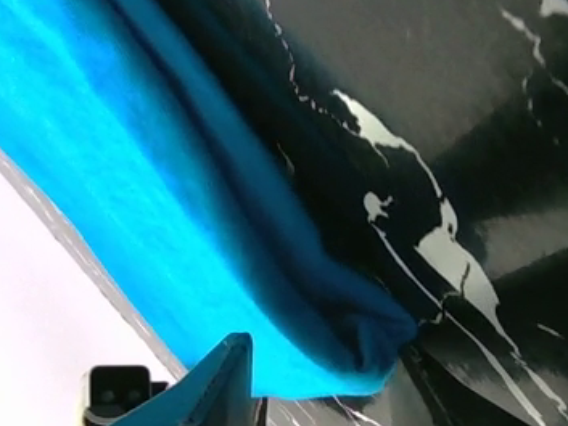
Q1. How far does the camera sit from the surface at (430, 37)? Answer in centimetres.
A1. ~8.1 centimetres

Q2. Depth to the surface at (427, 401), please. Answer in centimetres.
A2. ~9.9 centimetres

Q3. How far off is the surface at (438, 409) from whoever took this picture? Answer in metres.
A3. ~0.095 metres

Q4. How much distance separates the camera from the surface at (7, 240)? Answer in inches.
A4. ~30.7 inches

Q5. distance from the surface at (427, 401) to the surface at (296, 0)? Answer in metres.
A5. ~0.066 metres

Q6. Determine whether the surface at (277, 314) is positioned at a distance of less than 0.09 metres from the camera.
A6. no

